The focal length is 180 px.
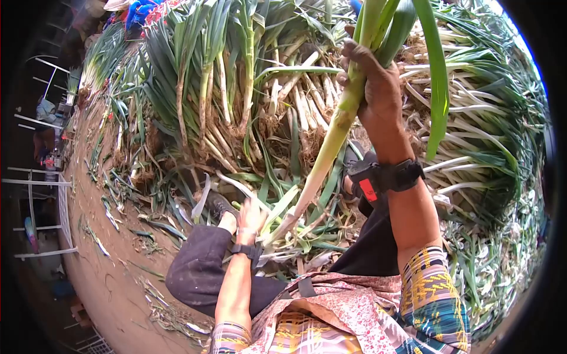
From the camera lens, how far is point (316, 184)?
0.305 metres

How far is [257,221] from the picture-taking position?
44.9cm

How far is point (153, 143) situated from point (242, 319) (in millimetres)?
912

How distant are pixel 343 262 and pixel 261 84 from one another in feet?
2.093

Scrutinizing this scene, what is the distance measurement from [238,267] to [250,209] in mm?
170

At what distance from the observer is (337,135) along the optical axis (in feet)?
0.753

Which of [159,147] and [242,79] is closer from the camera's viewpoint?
[242,79]

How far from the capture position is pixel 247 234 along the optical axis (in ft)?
1.350

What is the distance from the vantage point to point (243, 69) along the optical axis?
57.3 cm

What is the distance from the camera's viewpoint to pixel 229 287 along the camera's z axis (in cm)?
32.1

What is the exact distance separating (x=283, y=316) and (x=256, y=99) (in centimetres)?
69.6

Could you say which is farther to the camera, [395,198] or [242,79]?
[242,79]

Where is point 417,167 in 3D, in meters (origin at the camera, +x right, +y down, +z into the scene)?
(0.164, -0.006, 0.170)

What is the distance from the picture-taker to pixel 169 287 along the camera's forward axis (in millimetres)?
332

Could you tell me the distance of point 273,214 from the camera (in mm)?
627

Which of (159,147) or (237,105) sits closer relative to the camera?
(237,105)

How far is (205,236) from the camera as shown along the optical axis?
0.558 metres

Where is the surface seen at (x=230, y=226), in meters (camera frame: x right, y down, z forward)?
(-0.192, 0.207, 0.663)

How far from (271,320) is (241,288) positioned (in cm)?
17.3

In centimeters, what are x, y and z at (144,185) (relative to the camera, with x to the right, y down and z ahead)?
(-83.9, 8.2, 89.7)

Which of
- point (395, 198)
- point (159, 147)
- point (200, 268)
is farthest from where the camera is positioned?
point (159, 147)

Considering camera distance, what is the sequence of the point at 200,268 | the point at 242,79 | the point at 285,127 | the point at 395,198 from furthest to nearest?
the point at 285,127
the point at 242,79
the point at 200,268
the point at 395,198

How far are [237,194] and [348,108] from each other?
66.5cm
